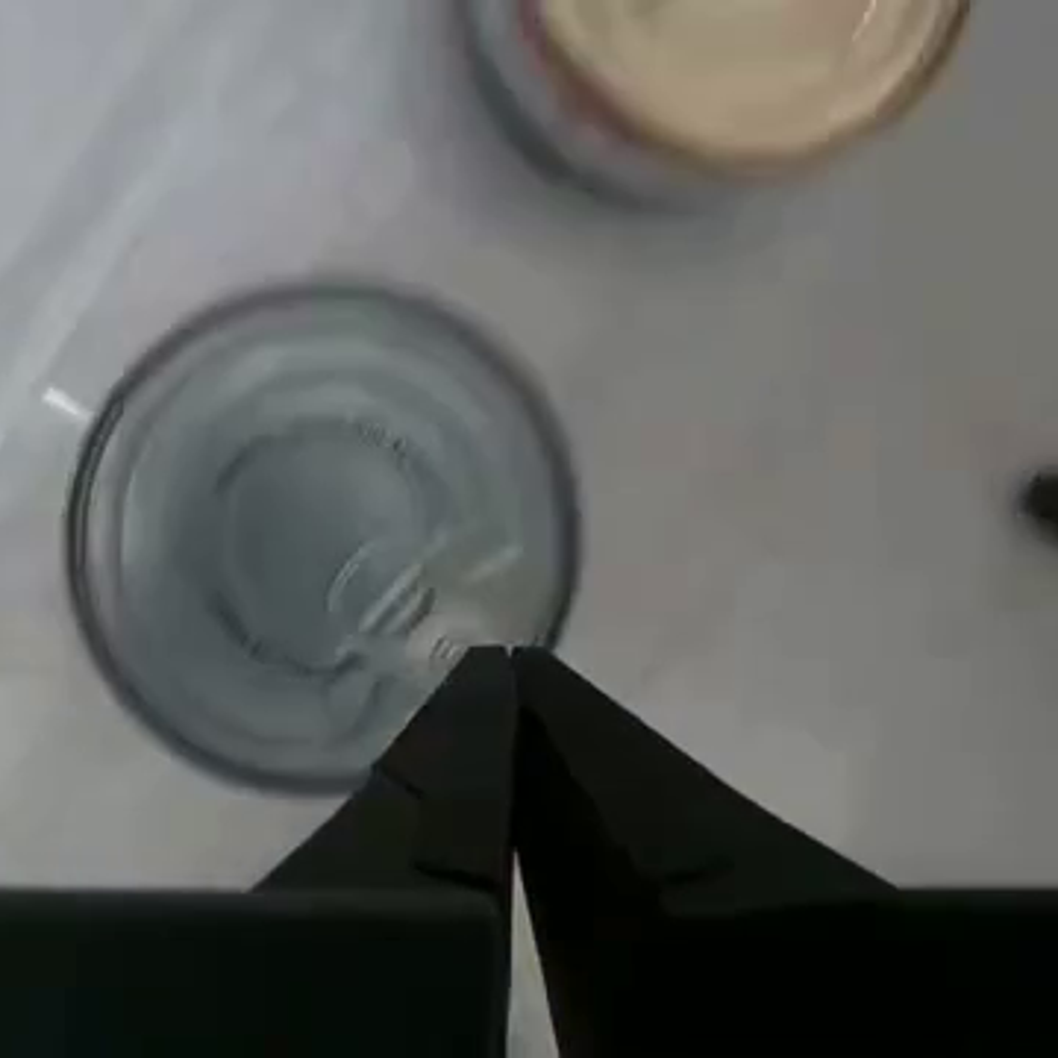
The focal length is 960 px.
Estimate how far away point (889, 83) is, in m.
0.160
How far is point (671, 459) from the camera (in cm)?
20.7
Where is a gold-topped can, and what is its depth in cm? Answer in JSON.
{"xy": [736, 74], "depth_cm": 15.5}
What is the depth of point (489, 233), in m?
0.194
